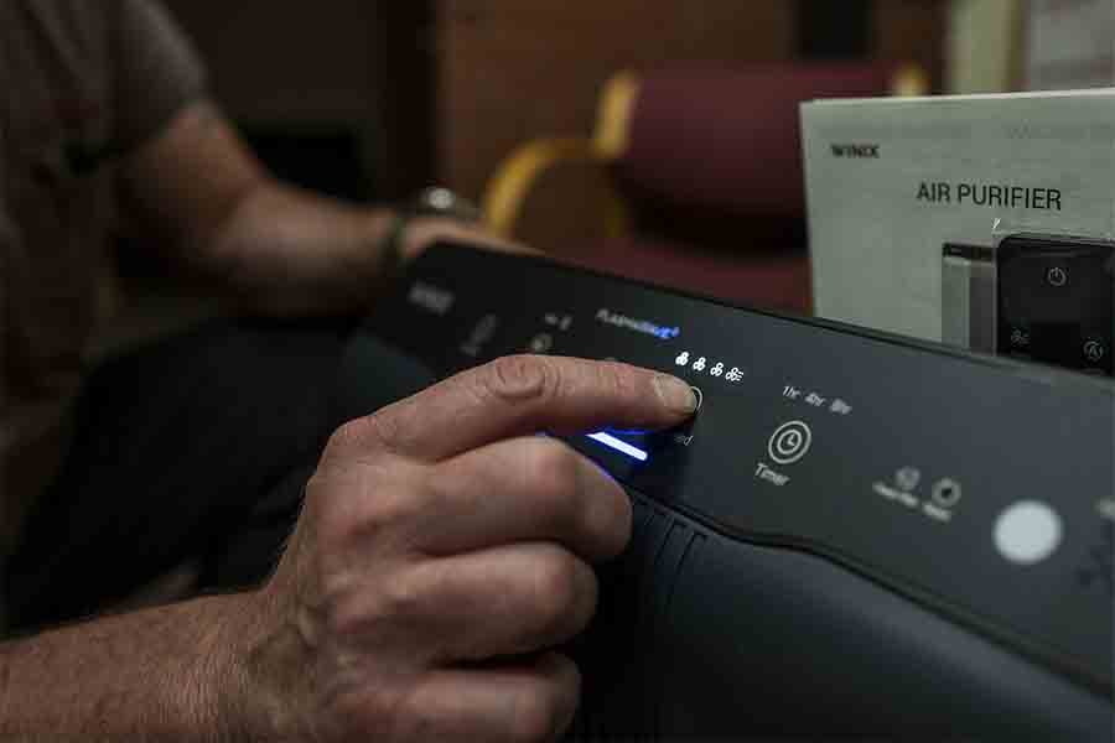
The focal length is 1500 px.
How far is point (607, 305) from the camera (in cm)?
109.3
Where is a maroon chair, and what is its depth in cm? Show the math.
Position in the image: (700, 178)
Opposite edges: (492, 227), (923, 86)
Span in the image = sqrt((923 - 492)^2 + (227 - 86)^2) = 453 px
True span: about 75.7 cm
Distance = focal length * true span / span in the image = 1500 * 75.7 / 453 = 250.7 cm
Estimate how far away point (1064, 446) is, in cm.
92.9
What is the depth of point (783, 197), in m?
2.481
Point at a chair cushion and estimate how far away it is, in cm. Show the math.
Position in the image: (734, 131)
Opposite edges: (617, 169), (890, 79)
Span in the image = sqrt((890 - 617)^2 + (169 - 79)^2) = 287 px
True span: about 47.6 cm
Distance = focal length * true span / span in the image = 1500 * 47.6 / 287 = 248.8 cm
